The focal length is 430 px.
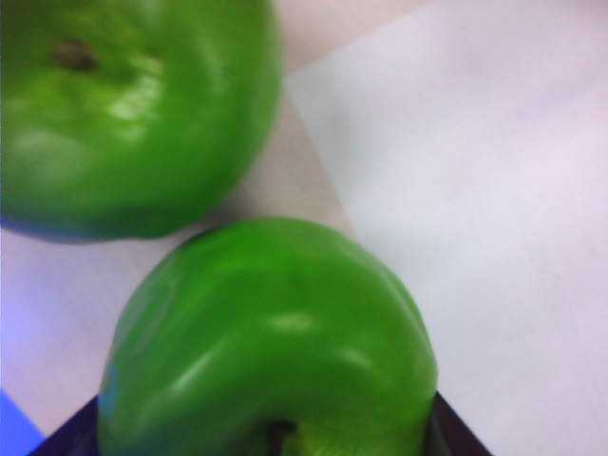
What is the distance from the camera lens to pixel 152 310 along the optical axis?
0.087m

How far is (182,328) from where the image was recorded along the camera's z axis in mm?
79

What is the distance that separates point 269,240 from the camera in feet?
0.317

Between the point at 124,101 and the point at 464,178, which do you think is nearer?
the point at 124,101

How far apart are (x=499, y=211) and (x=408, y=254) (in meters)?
0.034

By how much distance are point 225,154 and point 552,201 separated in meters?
0.118

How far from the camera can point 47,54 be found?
7.7 cm

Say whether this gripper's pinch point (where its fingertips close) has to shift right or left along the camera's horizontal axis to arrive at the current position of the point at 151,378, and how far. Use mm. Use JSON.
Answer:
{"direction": "left", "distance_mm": 18}

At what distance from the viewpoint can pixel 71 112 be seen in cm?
7.6

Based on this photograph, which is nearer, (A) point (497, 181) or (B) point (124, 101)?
(B) point (124, 101)

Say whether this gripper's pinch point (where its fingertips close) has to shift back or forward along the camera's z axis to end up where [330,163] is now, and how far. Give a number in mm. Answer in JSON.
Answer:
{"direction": "forward", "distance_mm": 48}

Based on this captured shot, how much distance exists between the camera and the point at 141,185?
8.0 cm

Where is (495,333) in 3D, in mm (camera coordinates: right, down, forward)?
(68, 39, 158)

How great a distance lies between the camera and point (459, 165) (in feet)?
0.475

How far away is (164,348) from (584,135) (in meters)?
0.145

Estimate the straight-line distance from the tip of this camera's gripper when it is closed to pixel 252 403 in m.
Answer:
0.019

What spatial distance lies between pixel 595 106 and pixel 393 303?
0.106 meters

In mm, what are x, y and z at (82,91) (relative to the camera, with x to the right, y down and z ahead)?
(-40, -23, 76)

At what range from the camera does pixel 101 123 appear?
76 mm

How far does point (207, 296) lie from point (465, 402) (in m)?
0.125

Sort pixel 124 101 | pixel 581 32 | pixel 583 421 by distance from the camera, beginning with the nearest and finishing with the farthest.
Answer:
1. pixel 124 101
2. pixel 581 32
3. pixel 583 421

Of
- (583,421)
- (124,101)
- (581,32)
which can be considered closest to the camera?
(124,101)

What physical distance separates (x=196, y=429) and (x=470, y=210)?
0.112 metres

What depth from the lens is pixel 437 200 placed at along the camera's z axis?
147mm

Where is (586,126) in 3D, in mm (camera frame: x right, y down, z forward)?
(92, -33, 144)

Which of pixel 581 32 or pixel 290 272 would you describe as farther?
pixel 581 32

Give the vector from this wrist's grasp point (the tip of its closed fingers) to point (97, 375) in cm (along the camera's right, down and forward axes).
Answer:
(-6.8, 1.7, 6.1)
